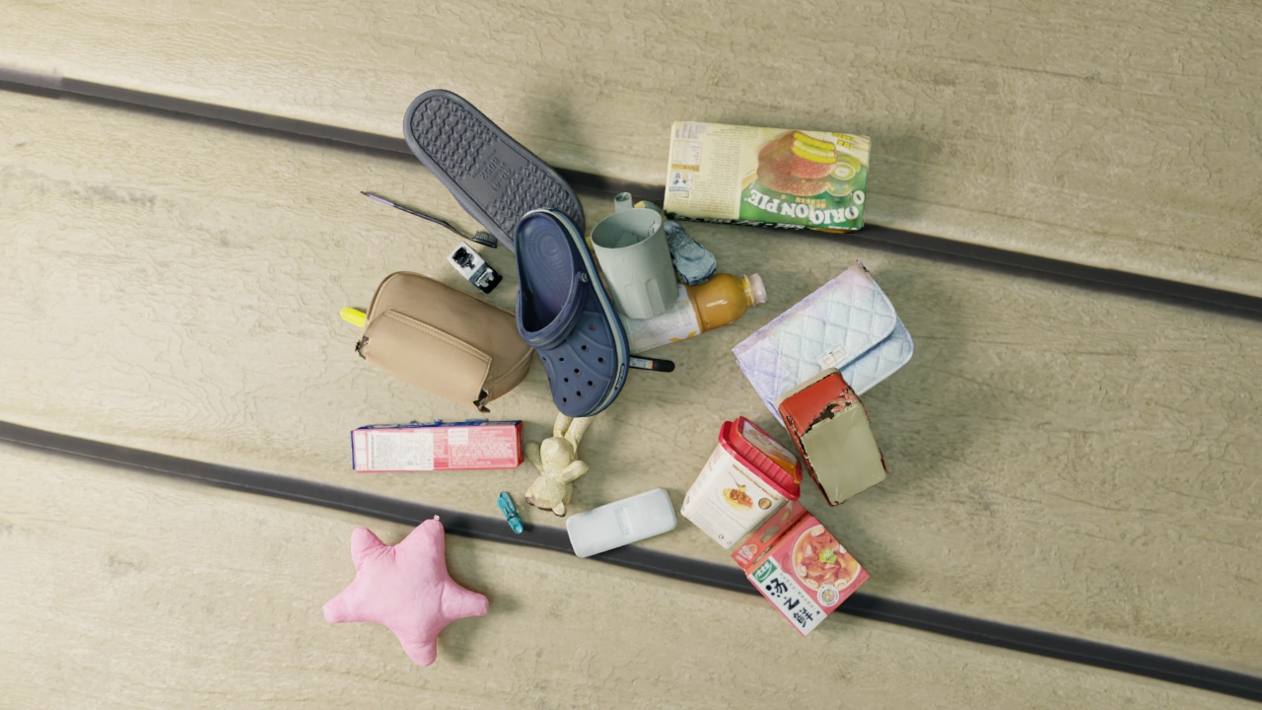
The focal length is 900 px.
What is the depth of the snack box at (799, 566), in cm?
111.7
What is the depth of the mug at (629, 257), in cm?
106.4
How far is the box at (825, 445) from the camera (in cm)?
104.8
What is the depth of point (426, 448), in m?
1.101
